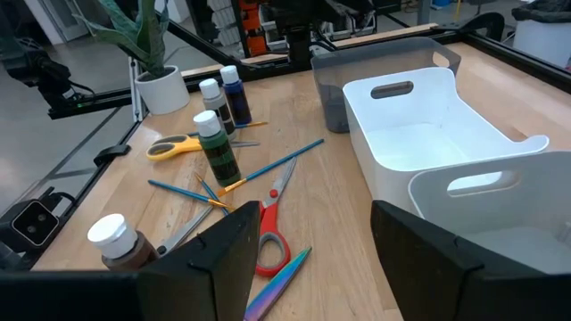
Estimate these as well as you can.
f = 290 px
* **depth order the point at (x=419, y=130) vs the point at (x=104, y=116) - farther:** point at (x=104, y=116)
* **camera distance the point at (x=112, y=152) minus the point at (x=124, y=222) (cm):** 28.8
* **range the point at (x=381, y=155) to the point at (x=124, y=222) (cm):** 29.8
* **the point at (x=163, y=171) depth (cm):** 44.0
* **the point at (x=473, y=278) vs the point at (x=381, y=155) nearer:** point at (x=473, y=278)
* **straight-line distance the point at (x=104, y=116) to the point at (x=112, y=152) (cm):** 302.1
